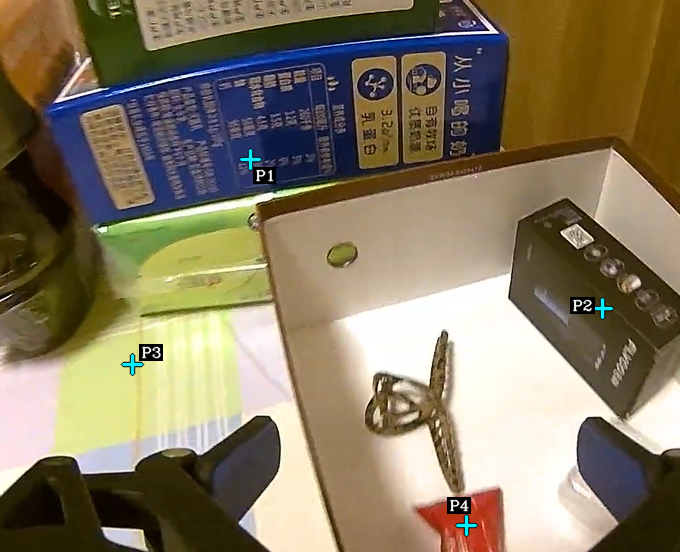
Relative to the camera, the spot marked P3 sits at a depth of 38.8 centimetres.
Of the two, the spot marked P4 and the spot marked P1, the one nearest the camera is the spot marked P4.
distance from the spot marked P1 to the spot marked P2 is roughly 22.5 centimetres
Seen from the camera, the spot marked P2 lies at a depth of 29.1 centimetres.
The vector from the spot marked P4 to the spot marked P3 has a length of 26.2 centimetres.
